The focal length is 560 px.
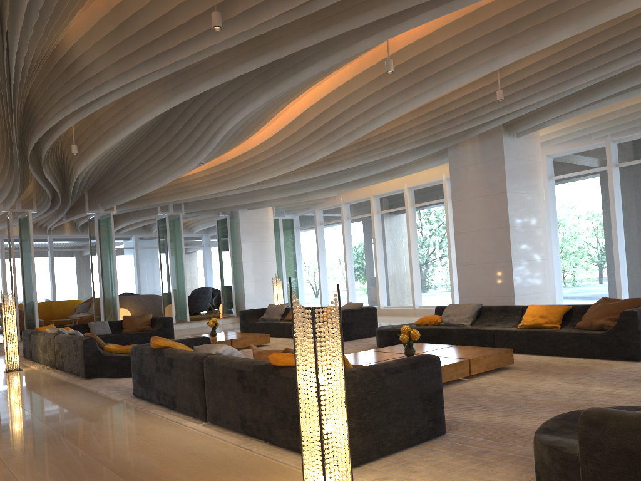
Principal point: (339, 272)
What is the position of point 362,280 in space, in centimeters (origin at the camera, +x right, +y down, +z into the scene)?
(71, 26, 1703)

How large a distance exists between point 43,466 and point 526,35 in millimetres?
6089

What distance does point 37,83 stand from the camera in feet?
23.7

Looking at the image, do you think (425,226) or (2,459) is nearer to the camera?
(2,459)

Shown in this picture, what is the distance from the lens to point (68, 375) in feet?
27.1

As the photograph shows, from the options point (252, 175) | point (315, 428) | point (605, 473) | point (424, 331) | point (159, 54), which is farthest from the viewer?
point (252, 175)

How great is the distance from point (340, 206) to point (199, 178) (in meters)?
5.37

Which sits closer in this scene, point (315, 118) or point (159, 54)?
point (159, 54)

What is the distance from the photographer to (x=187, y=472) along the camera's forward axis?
3564 millimetres

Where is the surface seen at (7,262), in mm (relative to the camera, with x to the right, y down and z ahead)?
(-11962, -354, 19970)

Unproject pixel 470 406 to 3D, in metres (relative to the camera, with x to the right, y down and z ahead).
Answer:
(1.10, 1.13, 4.68)

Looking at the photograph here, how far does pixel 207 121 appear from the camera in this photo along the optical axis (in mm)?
8604

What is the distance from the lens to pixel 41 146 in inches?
357

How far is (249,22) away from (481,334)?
16.3 feet

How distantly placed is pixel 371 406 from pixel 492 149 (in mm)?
7793

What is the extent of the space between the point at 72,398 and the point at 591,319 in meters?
6.31

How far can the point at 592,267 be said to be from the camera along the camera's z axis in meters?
11.5

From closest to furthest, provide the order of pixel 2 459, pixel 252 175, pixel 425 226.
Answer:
1. pixel 2 459
2. pixel 252 175
3. pixel 425 226

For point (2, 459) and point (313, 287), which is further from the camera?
point (313, 287)

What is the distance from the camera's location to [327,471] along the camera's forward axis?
266 cm

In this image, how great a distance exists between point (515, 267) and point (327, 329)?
7.86m

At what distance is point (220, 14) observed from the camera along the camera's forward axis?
5.01 meters

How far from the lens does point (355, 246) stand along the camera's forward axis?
1721 cm
